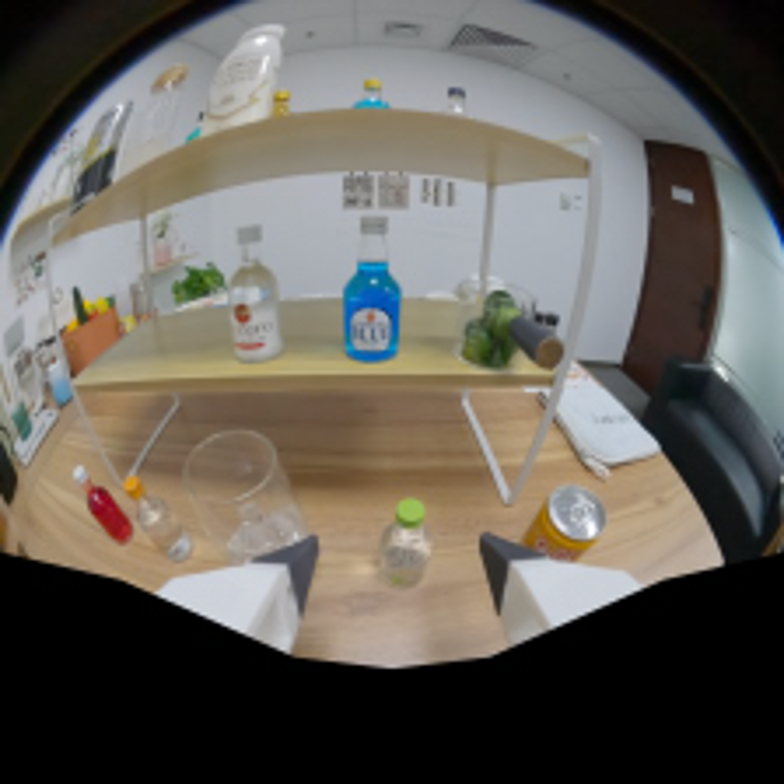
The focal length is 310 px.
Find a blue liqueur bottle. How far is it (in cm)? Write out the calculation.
Position in the image: (372, 299)
Edges: (348, 290), (397, 290)
Apparent size = 397 - 348 = 49 px
Real size ≈ 3.2 cm
Depth = focal length · real size / apparent size = 310 · 3.2 / 49 = 20.2 cm
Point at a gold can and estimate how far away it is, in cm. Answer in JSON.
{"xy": [568, 519], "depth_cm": 17.1}
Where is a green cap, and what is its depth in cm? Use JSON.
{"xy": [411, 512], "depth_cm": 17.8}
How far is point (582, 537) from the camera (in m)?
0.157
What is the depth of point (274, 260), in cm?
176.8
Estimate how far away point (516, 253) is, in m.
1.855
